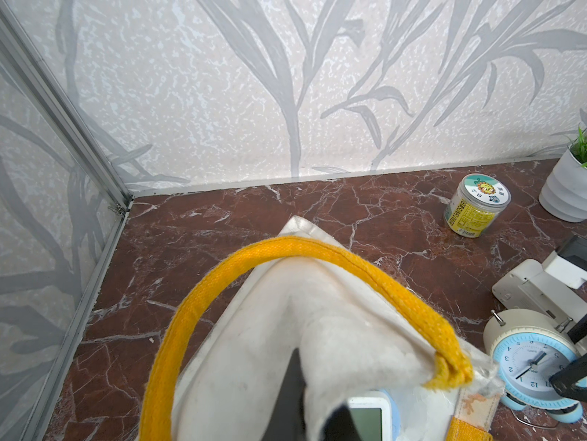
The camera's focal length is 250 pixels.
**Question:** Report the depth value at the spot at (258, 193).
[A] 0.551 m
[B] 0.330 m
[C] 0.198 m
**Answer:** A

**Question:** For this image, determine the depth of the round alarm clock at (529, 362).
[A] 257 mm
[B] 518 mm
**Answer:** A

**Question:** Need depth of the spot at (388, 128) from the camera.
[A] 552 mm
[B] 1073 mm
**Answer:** A

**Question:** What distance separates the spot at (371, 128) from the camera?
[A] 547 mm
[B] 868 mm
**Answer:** A

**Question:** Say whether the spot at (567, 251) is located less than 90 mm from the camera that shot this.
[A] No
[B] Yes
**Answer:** A

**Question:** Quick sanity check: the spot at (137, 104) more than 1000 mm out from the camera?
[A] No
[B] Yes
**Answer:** A

